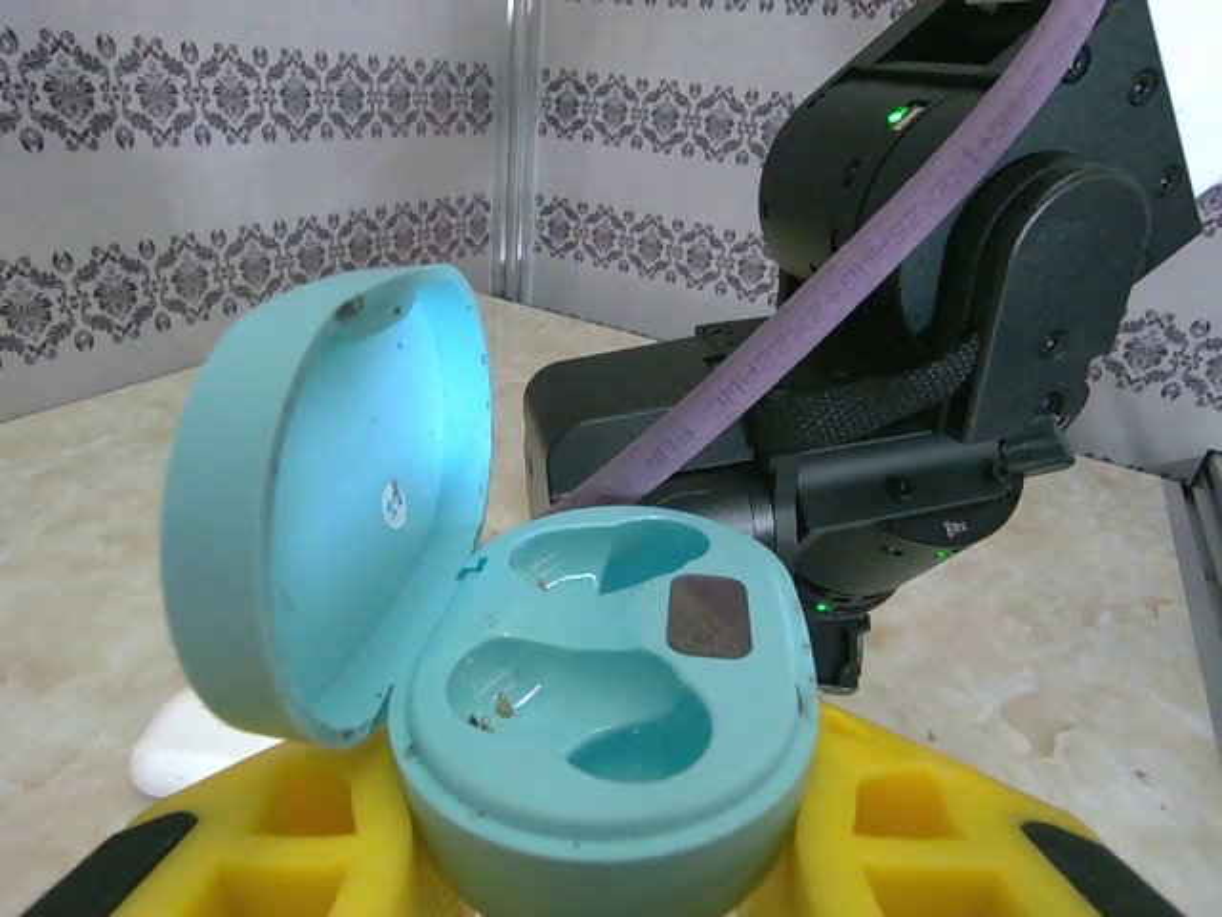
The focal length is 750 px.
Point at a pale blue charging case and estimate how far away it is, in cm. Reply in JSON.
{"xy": [592, 682], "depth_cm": 7.4}
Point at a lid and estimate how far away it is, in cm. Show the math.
Position in the image: (325, 511)
Endpoints: (300, 737), (349, 274)
Span in pixels = sqrt((349 - 300)**2 + (737 - 274)**2) = 466 px
Actual span ~ 4.1 cm
Distance from the camera = focal length * actual span / span in pixels = 750 * 4.1 / 466 = 6.6 cm
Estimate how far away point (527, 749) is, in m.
0.061
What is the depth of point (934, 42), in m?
0.172
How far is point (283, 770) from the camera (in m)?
0.068
